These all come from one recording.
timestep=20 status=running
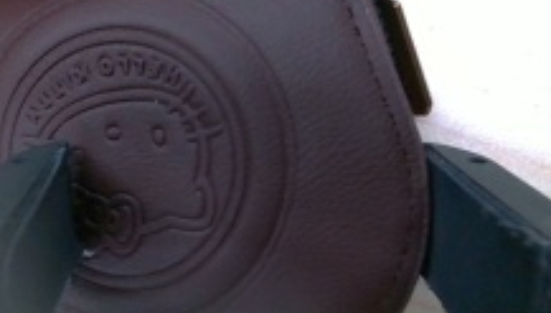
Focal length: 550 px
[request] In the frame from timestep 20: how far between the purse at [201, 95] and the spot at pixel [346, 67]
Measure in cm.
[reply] around 2.5 cm
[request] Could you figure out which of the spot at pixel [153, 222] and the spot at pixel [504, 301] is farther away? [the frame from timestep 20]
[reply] the spot at pixel [153, 222]
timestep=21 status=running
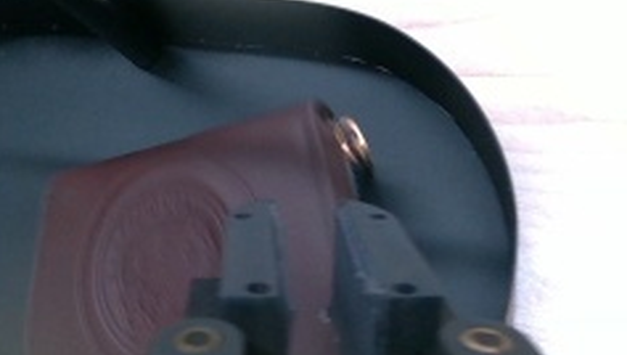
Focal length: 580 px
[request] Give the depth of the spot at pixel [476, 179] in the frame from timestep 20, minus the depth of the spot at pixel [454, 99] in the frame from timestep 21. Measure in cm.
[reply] -8.3 cm
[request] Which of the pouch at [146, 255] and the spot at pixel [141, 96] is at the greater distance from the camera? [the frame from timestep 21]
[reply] the spot at pixel [141, 96]
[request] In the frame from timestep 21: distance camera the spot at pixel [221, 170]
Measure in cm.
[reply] around 15.9 cm
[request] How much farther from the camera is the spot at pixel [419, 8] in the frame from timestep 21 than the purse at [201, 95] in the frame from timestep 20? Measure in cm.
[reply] 10.0 cm
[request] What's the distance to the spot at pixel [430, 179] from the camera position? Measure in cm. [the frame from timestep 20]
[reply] around 9.8 cm
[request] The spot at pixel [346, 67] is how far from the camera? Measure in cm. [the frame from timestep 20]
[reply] around 9.5 cm
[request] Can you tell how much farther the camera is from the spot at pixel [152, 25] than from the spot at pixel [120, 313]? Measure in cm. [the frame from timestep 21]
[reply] around 5.6 cm
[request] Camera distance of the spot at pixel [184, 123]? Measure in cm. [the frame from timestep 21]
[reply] around 20.5 cm
